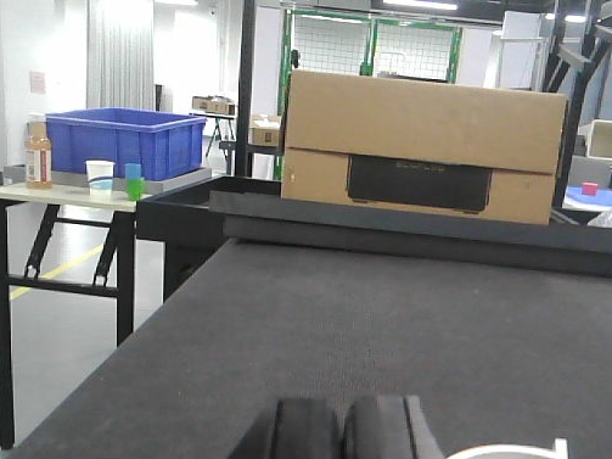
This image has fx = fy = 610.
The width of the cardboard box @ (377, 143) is twenty-one centimetres.
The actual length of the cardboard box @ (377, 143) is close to forty-six centimetres.
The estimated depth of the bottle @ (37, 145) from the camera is one hundred forty-nine centimetres.
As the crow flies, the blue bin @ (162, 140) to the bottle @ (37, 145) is thirty centimetres.
